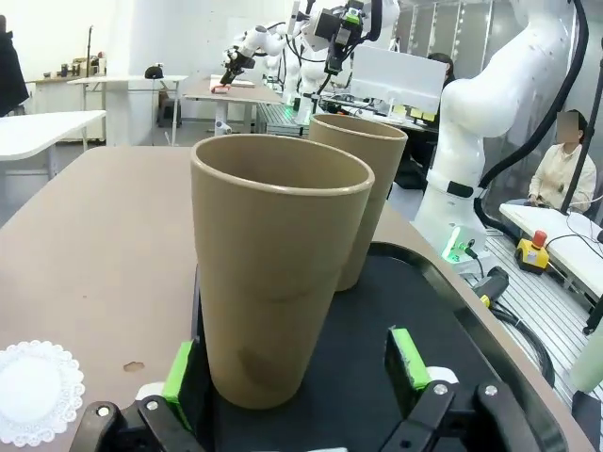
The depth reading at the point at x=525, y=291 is 645 mm.
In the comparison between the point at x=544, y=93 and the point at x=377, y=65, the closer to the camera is the point at x=377, y=65.
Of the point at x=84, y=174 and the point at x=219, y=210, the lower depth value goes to the point at x=219, y=210.
